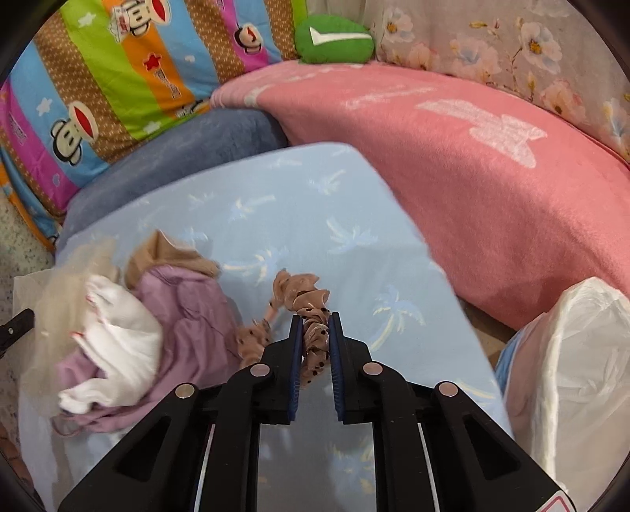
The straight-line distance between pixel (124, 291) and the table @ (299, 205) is 7.4 inches.
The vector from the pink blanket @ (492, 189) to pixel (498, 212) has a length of 1.1 inches.
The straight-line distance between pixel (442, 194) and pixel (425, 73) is 26.7 inches.
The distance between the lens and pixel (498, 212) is 9.0 inches.
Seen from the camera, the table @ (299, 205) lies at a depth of 9.8 inches.
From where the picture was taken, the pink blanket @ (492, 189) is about 8.8 inches away.
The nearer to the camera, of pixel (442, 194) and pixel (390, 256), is pixel (390, 256).
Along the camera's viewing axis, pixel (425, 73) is 23.1 inches out.
